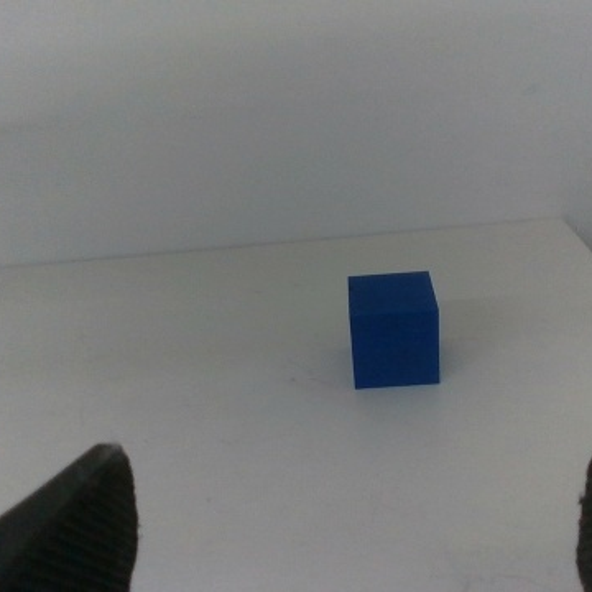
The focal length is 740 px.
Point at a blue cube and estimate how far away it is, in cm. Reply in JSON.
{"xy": [392, 296], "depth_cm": 44.4}
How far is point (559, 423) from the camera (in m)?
0.405
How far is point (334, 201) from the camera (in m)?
0.659
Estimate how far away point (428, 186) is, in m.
0.655
